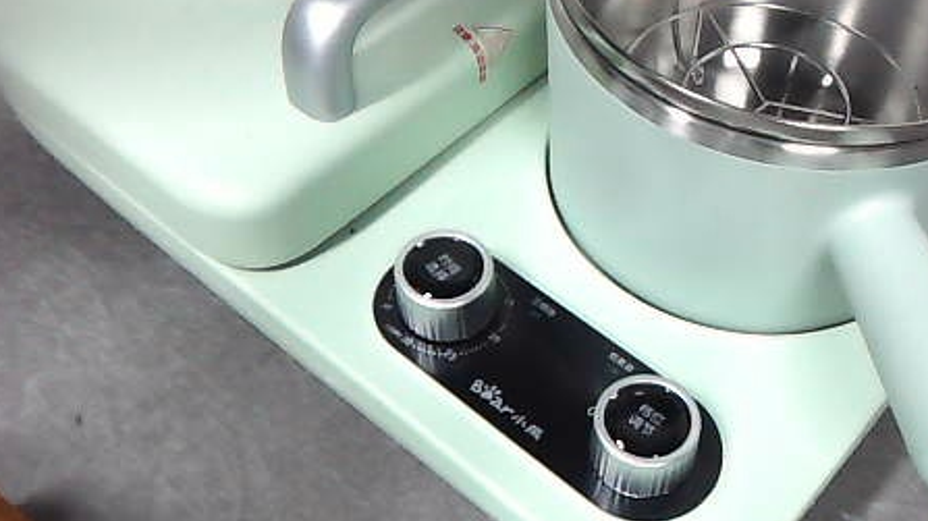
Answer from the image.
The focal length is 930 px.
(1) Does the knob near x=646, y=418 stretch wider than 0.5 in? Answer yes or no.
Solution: yes
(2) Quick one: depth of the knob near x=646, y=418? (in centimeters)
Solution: 28.4
